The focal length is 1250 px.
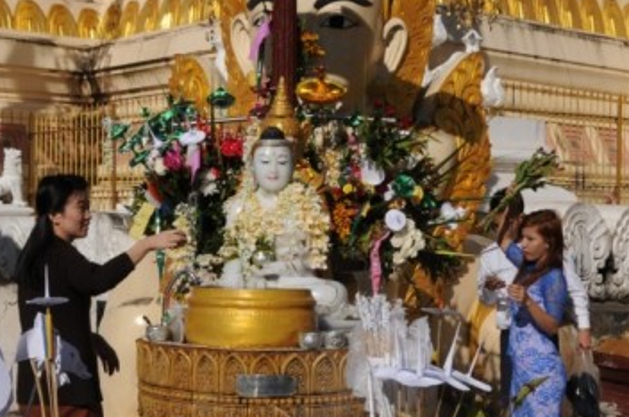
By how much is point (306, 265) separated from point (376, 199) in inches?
28.5

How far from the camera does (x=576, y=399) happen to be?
20.8ft

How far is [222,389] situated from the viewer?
4282 millimetres

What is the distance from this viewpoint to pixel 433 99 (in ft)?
25.0

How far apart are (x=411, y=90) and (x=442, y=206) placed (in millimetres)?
1589

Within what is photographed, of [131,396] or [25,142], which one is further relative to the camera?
[25,142]

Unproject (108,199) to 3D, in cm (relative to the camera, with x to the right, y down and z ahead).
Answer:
(-234, -10, 1428)

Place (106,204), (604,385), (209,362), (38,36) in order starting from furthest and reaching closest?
(38,36) > (106,204) > (604,385) > (209,362)

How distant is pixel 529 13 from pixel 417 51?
923 cm

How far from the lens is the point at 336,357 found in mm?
4288

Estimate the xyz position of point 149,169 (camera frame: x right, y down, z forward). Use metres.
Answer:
(-0.72, -0.17, 5.52)

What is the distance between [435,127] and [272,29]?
2.34m

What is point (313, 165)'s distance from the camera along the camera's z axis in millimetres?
5508

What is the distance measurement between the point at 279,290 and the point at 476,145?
11.1 feet

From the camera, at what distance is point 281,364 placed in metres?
4.26

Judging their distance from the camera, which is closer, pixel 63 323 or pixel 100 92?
pixel 63 323

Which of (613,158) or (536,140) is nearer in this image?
(536,140)

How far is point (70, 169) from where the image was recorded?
15.0 m

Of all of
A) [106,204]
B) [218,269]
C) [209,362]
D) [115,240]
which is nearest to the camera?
[209,362]

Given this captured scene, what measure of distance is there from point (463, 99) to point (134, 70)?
927 cm

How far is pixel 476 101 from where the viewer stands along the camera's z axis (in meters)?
7.63

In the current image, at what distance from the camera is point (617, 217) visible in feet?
35.4

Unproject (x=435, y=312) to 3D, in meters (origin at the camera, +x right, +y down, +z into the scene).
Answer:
(0.60, 0.51, 6.17)
